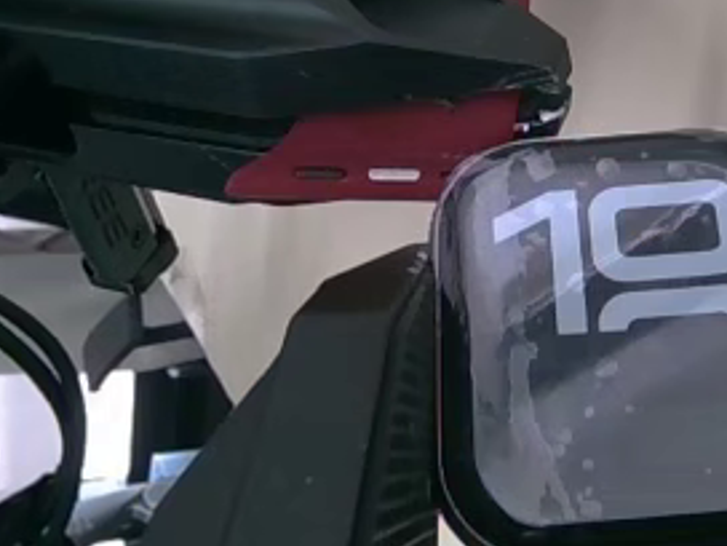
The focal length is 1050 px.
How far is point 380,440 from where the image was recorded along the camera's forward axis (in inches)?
2.77

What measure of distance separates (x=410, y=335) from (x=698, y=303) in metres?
0.03

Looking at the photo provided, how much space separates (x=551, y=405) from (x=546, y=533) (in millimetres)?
10

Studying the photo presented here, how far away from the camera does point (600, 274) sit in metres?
0.09

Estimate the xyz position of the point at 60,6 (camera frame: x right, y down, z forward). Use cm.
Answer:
(-3.3, -2.9, 11.6)

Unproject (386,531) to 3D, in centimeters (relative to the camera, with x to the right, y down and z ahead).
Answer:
(0.2, 1.6, 6.7)

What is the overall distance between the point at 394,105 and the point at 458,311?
29 mm

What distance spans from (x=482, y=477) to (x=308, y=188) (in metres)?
0.04

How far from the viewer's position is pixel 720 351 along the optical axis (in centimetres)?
8.6

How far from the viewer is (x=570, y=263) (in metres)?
0.09

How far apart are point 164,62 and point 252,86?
0.035 feet

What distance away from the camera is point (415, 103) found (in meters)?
0.11

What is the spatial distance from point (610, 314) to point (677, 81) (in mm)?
69

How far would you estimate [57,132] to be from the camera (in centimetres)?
12.6

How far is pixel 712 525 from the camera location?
8.2 cm

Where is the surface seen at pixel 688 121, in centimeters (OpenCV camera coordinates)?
(4.5, -2.1, 14.2)

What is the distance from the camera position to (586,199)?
0.09 metres

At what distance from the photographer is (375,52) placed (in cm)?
10.5
